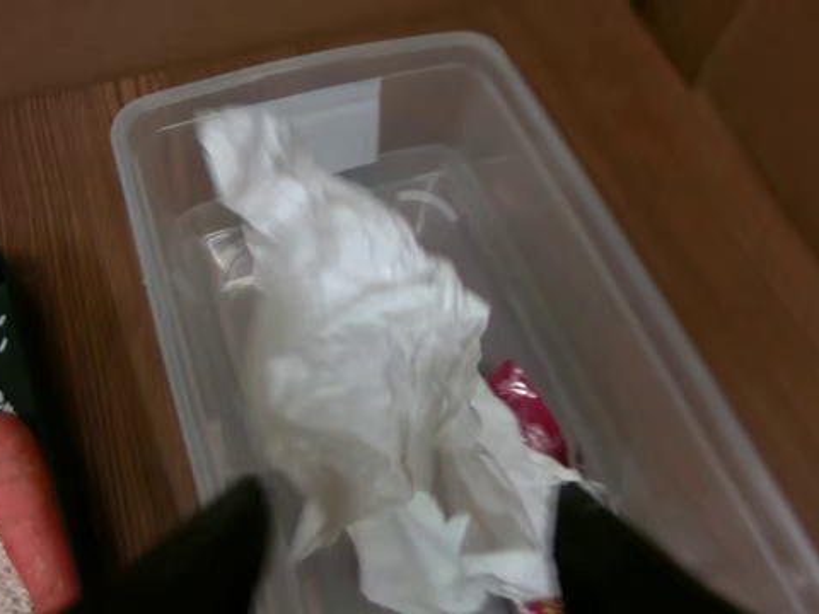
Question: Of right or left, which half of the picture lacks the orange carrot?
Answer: Right.

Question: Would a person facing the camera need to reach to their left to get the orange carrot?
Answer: No.

